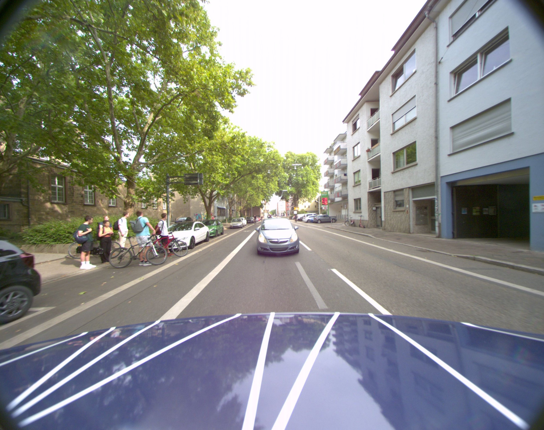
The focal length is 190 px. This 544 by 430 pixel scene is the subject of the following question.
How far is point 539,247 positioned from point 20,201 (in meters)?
35.0

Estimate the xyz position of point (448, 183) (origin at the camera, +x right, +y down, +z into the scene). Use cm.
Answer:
(905, -175, 986)

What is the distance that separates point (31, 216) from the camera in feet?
61.4

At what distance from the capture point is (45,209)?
20.1 m

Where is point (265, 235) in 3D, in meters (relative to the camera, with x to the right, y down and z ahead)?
(-0.31, 0.71, 7.63)

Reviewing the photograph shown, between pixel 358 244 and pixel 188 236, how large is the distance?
9178 millimetres

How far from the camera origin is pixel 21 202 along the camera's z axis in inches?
711

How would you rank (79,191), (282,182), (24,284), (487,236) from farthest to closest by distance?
1. (282,182)
2. (79,191)
3. (487,236)
4. (24,284)

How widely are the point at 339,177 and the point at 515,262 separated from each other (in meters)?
31.4

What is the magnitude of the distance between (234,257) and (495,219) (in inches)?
525

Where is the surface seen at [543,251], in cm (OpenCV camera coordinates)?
(913, 117, 646)

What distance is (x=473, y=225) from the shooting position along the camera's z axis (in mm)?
9974

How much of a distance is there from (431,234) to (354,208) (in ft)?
29.4

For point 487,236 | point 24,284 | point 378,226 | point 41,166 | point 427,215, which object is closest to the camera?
point 24,284

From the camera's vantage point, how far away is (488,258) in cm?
677

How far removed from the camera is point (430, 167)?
430 inches

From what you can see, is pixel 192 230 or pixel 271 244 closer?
pixel 271 244

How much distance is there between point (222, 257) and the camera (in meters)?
8.02

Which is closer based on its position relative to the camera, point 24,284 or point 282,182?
point 24,284

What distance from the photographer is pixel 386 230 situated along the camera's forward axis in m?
15.4

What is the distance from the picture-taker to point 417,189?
1219 centimetres

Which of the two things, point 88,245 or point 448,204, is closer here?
point 88,245

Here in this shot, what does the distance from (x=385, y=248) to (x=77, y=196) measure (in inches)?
1296
